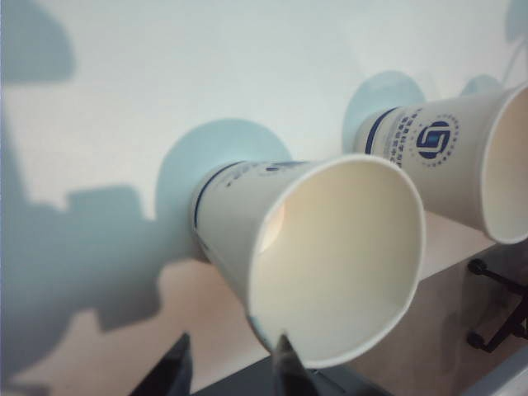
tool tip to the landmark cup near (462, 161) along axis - 84 mm
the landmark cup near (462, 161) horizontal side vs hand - Right
